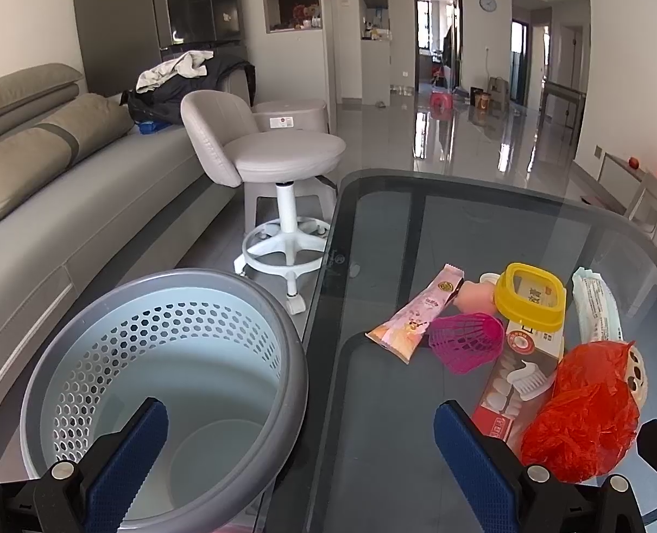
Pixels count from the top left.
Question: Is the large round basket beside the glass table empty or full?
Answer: Empty

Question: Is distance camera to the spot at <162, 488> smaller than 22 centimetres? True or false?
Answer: false

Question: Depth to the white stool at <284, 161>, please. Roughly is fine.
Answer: 70 centimetres

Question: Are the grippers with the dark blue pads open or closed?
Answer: They look open

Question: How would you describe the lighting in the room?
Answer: Bright and fairly even

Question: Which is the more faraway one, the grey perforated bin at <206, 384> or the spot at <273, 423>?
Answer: the grey perforated bin at <206, 384>

